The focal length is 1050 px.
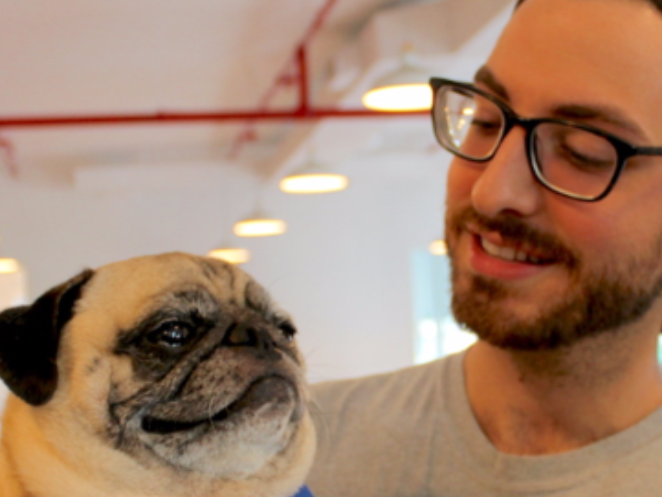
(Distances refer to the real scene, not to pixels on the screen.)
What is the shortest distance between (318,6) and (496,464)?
8.29 metres

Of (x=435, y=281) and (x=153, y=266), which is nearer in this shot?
(x=153, y=266)

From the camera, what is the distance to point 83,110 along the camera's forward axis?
12.9m

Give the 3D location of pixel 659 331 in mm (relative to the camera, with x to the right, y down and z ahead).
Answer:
(483, 121, 1516)

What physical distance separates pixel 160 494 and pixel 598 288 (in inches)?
23.6

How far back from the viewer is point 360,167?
52.2 ft

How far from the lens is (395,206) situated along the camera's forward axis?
1618 cm

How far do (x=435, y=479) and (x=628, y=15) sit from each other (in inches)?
25.9

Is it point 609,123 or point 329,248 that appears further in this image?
point 329,248

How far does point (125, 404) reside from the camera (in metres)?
1.36

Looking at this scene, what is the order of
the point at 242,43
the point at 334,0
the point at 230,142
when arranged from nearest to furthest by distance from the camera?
the point at 334,0
the point at 242,43
the point at 230,142

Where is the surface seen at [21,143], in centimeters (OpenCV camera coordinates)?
(-403, -134, 1430)

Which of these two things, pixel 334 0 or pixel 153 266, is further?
pixel 334 0

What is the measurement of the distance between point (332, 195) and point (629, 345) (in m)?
14.9

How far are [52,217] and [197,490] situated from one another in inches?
591

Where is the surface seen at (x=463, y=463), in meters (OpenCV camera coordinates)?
(0.18, 0.29, 1.39)

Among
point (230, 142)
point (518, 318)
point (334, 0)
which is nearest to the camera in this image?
point (518, 318)

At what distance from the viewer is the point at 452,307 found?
1448 millimetres

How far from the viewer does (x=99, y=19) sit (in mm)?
9374

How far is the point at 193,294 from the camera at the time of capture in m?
1.47

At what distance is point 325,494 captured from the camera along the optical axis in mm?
1503

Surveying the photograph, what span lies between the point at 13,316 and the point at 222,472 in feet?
1.11

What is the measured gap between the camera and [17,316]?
1387mm
